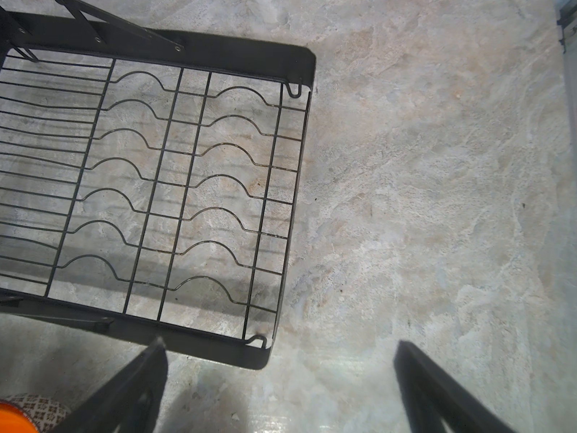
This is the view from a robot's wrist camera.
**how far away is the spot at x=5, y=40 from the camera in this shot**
29.2 cm

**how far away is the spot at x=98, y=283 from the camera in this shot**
27.3 cm

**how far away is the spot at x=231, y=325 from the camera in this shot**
26.6 cm

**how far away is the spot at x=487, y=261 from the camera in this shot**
27.7 cm

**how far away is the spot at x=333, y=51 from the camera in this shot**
32.3 cm

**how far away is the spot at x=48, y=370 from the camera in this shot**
26.2 cm

